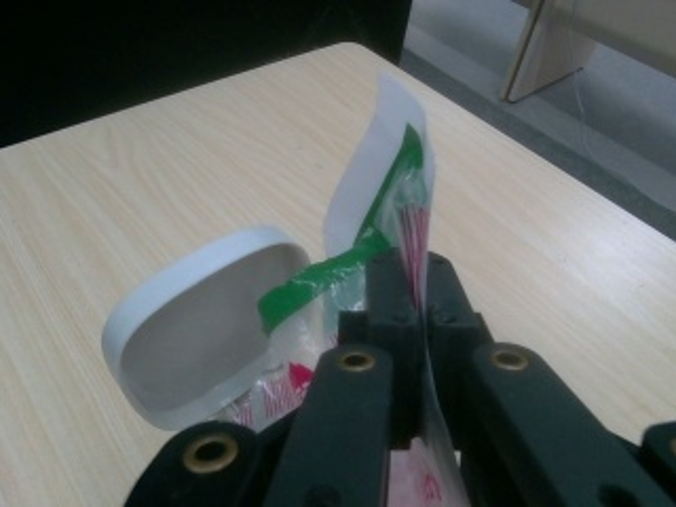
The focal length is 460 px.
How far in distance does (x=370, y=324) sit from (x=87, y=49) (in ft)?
2.239

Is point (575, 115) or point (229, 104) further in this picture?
point (575, 115)

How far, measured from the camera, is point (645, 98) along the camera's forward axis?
174.4cm

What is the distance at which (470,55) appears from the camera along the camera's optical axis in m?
1.838

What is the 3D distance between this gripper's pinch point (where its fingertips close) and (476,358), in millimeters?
44

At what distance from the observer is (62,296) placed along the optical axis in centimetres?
33.7

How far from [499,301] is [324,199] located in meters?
0.176

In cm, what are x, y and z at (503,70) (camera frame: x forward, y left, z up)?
(177.1, -65.4, 72.0)

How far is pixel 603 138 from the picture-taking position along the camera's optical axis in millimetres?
1547

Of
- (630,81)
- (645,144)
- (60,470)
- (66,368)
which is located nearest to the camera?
(60,470)

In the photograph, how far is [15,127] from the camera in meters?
0.600

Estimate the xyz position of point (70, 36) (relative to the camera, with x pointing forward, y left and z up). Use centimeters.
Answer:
(59.4, 33.8, 27.5)

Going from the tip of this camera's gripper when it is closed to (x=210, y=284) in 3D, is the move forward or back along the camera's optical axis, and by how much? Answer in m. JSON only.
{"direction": "forward", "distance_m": 0.030}

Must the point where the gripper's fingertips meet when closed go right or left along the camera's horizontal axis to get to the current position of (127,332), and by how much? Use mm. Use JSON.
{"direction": "left", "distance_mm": 73}

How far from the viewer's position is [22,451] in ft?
0.889

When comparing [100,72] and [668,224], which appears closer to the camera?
[100,72]

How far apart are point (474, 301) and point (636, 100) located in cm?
184.5

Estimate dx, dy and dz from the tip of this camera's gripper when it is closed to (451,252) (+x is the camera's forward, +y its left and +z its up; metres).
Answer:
(0.276, -0.082, 0.007)

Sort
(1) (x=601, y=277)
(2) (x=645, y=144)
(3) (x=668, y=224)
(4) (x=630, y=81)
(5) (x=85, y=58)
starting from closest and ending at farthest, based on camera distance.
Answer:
(1) (x=601, y=277), (5) (x=85, y=58), (3) (x=668, y=224), (2) (x=645, y=144), (4) (x=630, y=81)

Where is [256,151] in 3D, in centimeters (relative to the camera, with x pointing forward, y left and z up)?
(45.4, 7.9, 10.1)

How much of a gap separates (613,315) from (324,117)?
33.8 centimetres

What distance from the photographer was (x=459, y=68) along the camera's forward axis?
1.769m

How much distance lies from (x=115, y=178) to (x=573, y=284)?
1.335 ft

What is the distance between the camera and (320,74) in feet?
1.812

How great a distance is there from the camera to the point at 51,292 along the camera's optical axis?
0.339 metres

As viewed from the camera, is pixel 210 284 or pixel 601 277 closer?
pixel 210 284

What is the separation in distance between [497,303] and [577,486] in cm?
32.7
